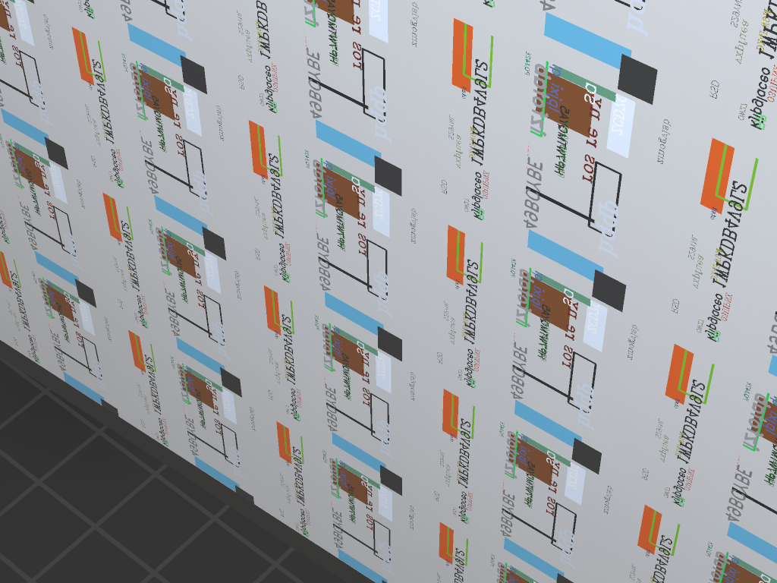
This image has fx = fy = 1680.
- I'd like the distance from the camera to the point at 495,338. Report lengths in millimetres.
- 355 millimeters
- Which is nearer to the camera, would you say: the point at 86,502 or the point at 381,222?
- The point at 381,222
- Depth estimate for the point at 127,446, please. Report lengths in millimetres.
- 659 millimeters
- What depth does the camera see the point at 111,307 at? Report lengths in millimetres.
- 460 millimeters
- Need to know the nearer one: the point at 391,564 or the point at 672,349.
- The point at 672,349
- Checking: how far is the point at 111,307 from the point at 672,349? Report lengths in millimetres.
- 191 millimeters
